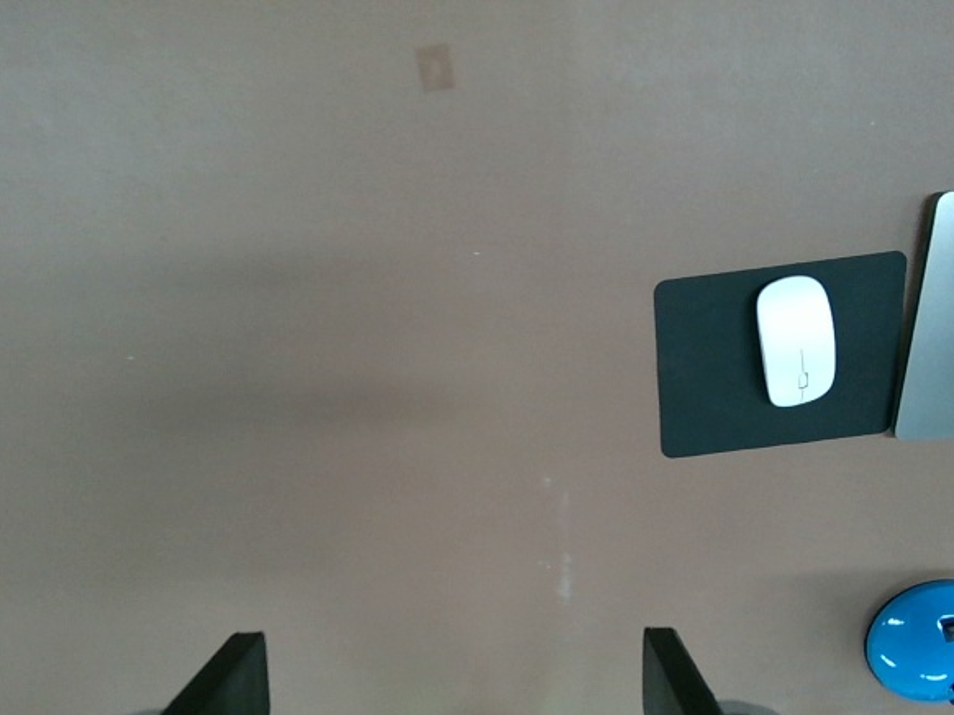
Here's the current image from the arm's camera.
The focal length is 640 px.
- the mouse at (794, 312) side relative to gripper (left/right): Right.
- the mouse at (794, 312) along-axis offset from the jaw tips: 36.0 cm.
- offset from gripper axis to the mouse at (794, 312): 24.9 cm right; 10.3 cm up.
